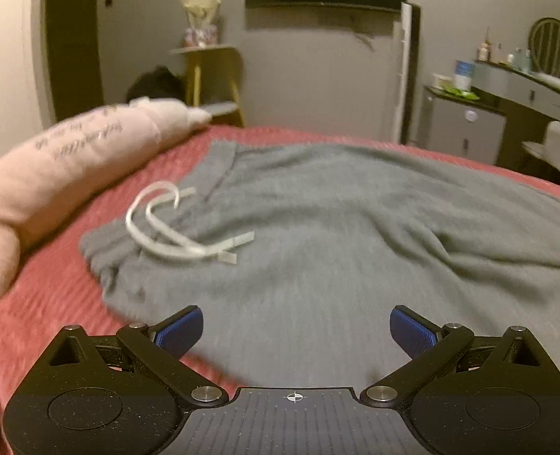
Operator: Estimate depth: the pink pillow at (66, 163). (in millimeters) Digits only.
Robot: 355
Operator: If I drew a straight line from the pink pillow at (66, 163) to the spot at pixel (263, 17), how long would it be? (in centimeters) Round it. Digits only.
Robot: 203
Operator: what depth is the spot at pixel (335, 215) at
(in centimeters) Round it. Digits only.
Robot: 36
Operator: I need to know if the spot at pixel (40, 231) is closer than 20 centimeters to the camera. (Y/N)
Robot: N.
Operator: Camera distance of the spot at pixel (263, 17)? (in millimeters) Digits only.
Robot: 1784
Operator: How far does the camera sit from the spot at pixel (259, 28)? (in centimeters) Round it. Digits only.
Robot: 184
